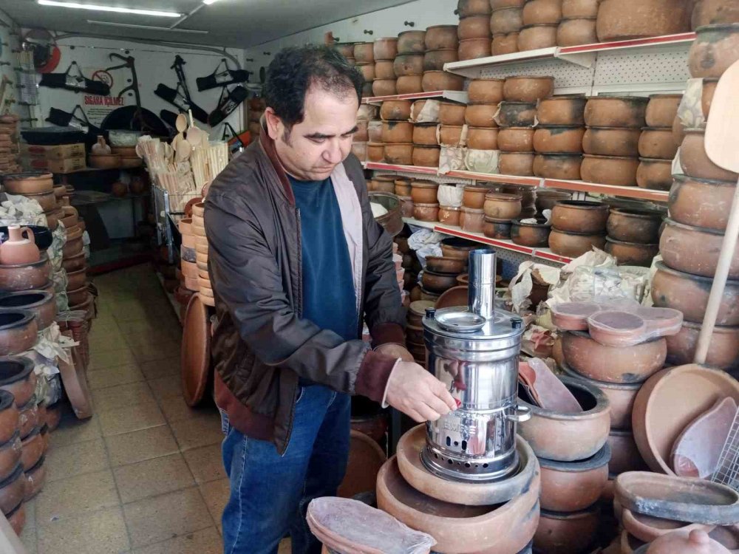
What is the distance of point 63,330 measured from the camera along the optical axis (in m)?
3.55

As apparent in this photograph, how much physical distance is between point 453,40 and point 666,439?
131 inches

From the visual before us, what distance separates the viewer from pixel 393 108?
4.52 meters

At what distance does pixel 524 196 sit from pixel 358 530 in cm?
308

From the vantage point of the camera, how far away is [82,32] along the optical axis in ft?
26.2

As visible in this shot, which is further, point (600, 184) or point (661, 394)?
point (600, 184)

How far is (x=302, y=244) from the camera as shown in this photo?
57.0 inches

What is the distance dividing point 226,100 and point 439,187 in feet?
21.0

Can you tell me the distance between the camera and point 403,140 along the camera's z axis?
4.55 meters

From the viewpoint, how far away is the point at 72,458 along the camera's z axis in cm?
296

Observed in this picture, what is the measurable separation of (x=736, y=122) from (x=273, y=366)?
58.1 inches

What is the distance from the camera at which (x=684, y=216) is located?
5.89ft

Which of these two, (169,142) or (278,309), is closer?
(278,309)

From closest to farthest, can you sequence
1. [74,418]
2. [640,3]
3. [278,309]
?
[278,309]
[640,3]
[74,418]

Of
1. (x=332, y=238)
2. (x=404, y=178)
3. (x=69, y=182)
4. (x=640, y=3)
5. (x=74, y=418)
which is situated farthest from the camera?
(x=69, y=182)

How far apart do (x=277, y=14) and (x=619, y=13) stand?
455cm

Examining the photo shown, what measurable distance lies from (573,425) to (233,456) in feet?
3.09

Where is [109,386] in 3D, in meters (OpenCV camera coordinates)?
(-1.77, 0.75, 3.81)

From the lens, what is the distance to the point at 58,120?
319 inches

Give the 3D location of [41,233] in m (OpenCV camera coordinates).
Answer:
(-1.93, -0.26, 3.31)

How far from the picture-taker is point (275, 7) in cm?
588

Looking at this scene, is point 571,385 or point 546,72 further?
point 546,72

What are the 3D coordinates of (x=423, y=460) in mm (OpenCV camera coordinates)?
(113, 389, 1187)
